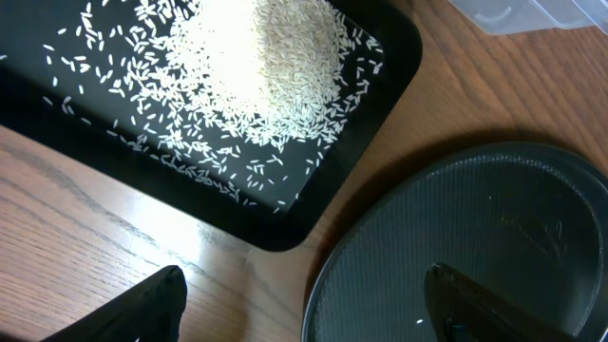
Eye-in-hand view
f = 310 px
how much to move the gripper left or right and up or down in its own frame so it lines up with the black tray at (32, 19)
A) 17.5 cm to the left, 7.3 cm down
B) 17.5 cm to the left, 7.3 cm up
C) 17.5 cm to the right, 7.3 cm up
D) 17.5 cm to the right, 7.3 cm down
B
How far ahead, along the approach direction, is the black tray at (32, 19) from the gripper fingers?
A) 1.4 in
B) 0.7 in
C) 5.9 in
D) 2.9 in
C
